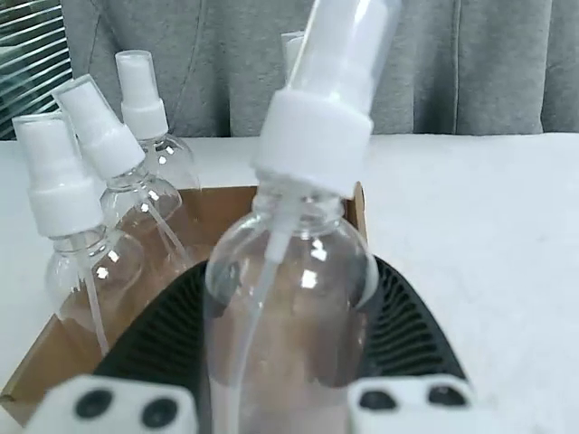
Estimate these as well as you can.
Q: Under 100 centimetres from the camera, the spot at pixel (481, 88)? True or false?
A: True.
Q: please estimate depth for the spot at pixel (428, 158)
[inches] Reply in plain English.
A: The camera sees the spot at pixel (428, 158) at a depth of 16.7 inches.
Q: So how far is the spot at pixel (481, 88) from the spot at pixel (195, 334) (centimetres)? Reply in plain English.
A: The 3D distance between the spot at pixel (481, 88) and the spot at pixel (195, 334) comes to 39.9 centimetres.
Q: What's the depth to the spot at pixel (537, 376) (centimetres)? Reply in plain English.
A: From where the picture was taken, the spot at pixel (537, 376) is about 21.5 centimetres away.
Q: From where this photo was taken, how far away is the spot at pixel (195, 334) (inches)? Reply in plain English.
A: The spot at pixel (195, 334) lies at roughly 3.9 inches from the camera.
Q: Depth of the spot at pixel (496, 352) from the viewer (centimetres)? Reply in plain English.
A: The range from the camera to the spot at pixel (496, 352) is 23.0 centimetres.
